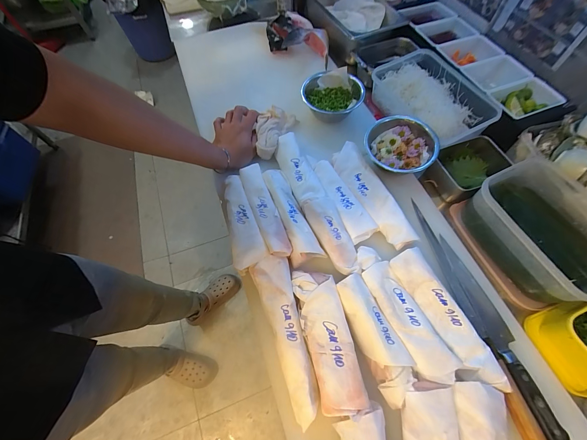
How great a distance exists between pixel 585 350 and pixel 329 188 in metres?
0.435

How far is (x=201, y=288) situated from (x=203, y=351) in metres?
0.297

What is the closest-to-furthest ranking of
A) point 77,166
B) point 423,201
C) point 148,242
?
point 423,201
point 148,242
point 77,166

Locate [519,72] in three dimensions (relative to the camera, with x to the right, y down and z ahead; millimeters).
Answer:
(516, -336, 586)

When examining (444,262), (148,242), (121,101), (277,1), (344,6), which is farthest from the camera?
(148,242)

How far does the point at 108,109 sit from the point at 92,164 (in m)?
1.778

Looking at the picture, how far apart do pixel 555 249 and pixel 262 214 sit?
518 mm

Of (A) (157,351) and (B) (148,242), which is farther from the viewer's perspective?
(B) (148,242)

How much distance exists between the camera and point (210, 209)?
150.1 cm

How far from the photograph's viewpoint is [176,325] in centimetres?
121.8

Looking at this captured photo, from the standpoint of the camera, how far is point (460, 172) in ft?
1.793

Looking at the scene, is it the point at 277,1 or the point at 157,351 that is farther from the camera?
the point at 157,351

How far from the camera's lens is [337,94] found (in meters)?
0.602

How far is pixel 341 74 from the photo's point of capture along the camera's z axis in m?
0.588

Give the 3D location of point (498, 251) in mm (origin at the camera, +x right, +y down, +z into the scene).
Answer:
(361, 56, 453)

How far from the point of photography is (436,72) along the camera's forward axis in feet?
1.984

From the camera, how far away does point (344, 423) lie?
325 millimetres

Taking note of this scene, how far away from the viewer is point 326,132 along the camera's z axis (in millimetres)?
581

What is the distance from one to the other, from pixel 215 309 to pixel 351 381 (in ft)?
3.410

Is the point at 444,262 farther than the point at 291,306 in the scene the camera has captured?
Yes

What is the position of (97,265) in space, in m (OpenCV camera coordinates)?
(-0.502, 0.115, 0.657)

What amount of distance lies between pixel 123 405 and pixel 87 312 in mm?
905

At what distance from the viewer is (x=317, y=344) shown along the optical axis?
1.204 ft
